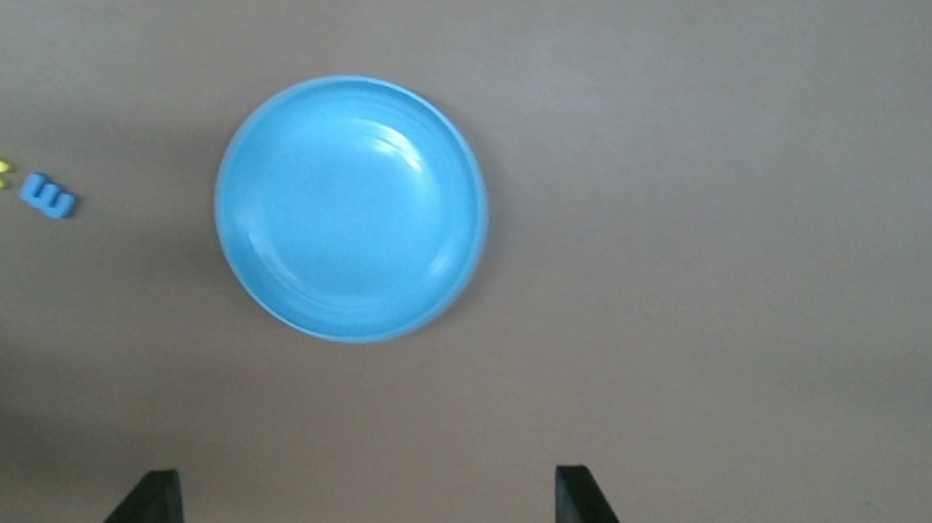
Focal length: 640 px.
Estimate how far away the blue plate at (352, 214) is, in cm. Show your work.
Physical span ≈ 19.9 cm
Edges: (216, 209), (486, 209)
Span in the image = 486 - 216 = 270 px
Distance from the camera = focal length · physical span / span in the image = 640 · 19.9 / 270 = 47.2 cm
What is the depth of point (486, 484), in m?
0.533
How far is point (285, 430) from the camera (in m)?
0.529
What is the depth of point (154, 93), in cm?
47.9
